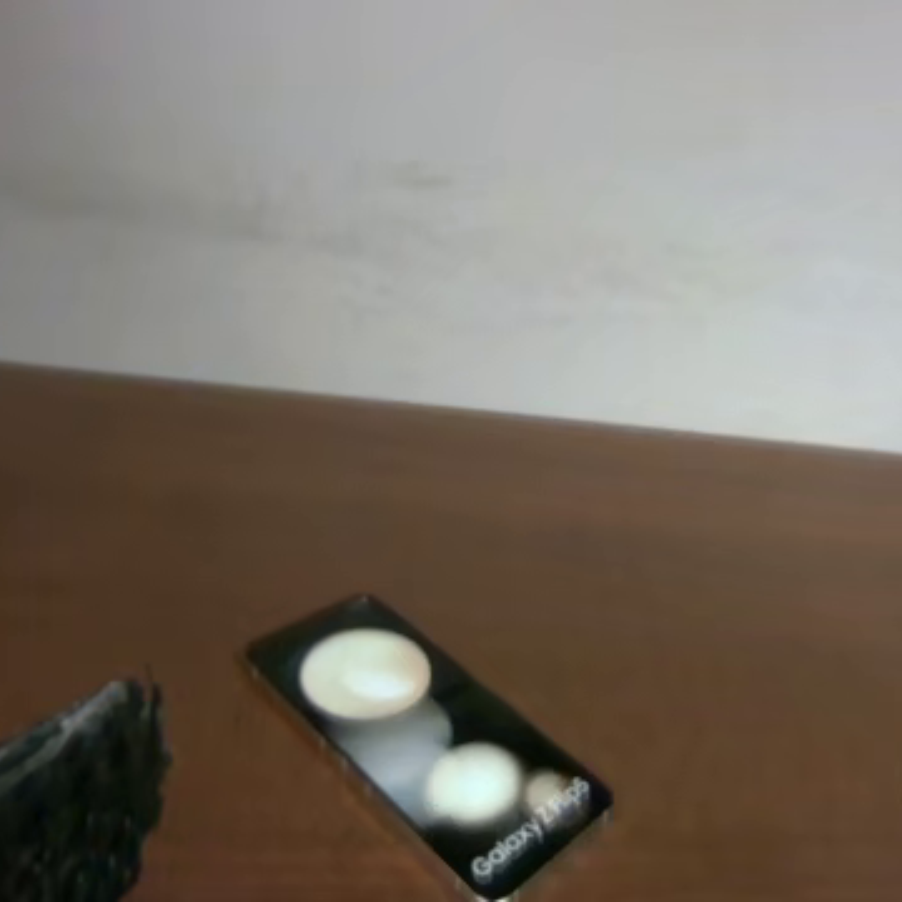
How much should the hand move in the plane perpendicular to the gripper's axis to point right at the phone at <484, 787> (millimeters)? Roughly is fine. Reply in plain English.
27 mm to the left and 182 mm down should do it.
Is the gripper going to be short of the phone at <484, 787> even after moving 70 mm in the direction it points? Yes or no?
yes
